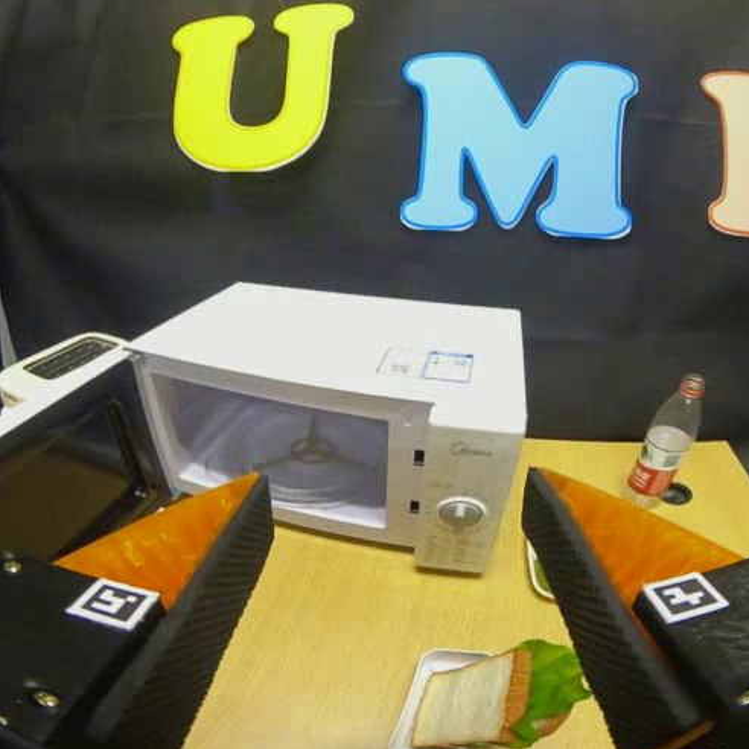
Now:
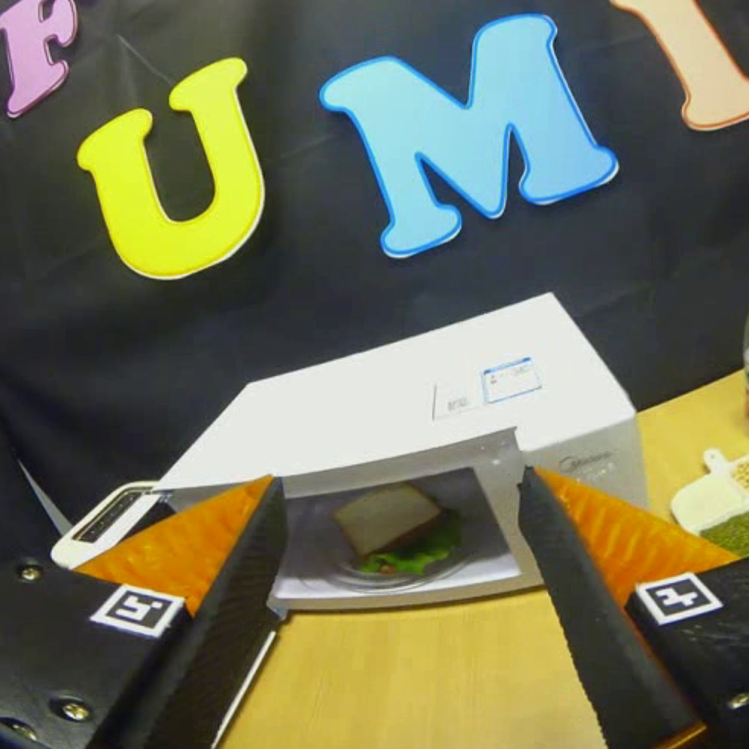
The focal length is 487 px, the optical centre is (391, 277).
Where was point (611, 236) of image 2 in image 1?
[593, 285]
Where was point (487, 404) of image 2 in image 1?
[422, 378]
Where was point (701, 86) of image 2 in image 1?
[739, 191]
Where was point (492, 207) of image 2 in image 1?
[506, 219]
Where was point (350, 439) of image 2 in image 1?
[295, 361]
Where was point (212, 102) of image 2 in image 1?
[310, 36]
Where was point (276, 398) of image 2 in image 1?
[255, 303]
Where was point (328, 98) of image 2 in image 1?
[410, 70]
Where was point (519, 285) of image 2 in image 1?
[497, 293]
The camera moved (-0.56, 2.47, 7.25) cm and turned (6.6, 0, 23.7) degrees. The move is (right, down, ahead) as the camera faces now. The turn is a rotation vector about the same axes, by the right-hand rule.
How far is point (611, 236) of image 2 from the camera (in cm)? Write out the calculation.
In image 1: (593, 285)
Lens distortion: too large to triangulate
Depth ~ 60.2 cm
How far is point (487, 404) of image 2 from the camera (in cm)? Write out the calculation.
In image 1: (422, 378)
Lens distortion: too large to triangulate
Depth ~ 36.5 cm
